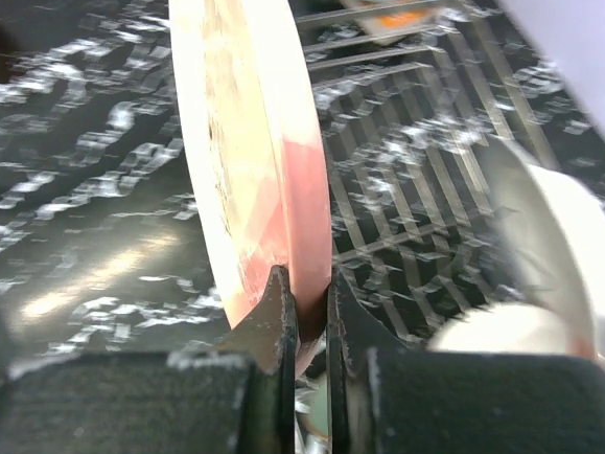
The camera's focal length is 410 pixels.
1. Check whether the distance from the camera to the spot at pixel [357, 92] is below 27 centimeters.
no
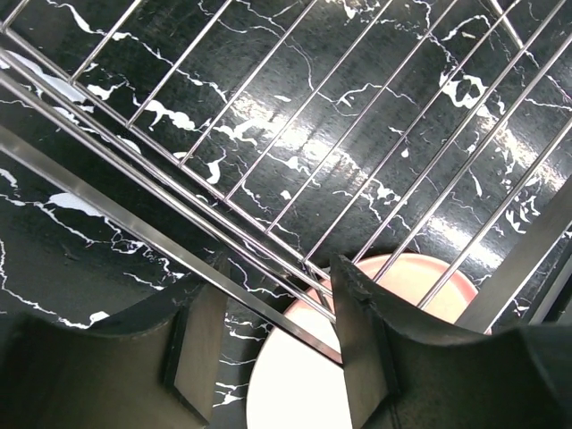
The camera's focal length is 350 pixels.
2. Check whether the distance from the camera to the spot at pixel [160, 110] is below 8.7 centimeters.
no
